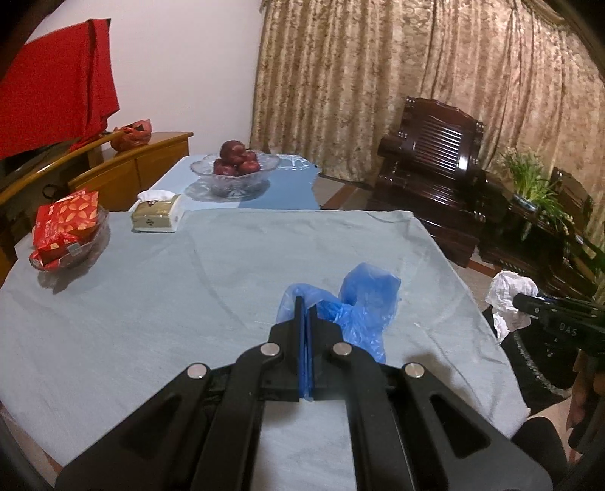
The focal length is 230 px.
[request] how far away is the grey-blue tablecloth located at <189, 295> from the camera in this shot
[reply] ~34.6 cm
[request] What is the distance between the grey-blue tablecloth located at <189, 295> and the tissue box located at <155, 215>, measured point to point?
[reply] ~23.1 cm
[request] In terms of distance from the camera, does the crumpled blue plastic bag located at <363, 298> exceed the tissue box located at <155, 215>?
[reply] No
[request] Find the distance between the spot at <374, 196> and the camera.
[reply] ~140.5 cm
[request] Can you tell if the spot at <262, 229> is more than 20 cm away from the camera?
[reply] Yes
